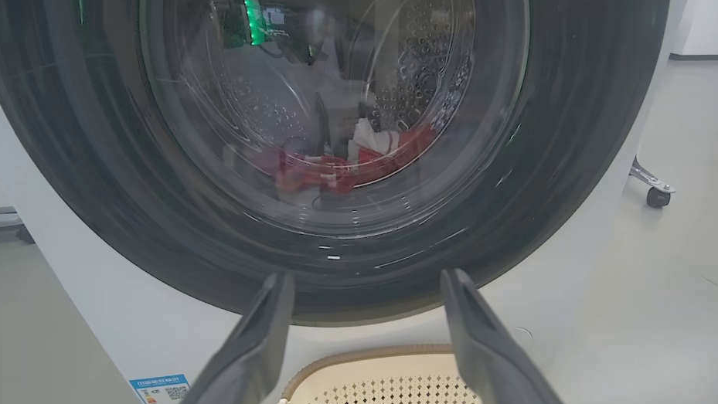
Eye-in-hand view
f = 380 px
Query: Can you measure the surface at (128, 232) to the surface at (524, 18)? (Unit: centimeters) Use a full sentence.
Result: A string stretched from the surface at (128, 232) to the surface at (524, 18) would measure 33.5 cm.
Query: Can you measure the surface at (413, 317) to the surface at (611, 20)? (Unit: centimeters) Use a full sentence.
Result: A string stretched from the surface at (413, 317) to the surface at (611, 20) would measure 31.5 cm.
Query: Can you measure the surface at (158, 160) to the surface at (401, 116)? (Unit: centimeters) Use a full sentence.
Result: A string stretched from the surface at (158, 160) to the surface at (401, 116) would measure 22.8 cm.
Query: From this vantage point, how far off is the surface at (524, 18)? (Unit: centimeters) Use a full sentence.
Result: The surface at (524, 18) sits 28.3 cm from the camera.
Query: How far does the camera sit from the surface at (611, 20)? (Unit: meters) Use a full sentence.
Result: The surface at (611, 20) is at a depth of 0.257 m.
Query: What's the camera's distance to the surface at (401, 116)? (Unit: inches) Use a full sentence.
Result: Seen from the camera, the surface at (401, 116) lies at a depth of 15.4 in.
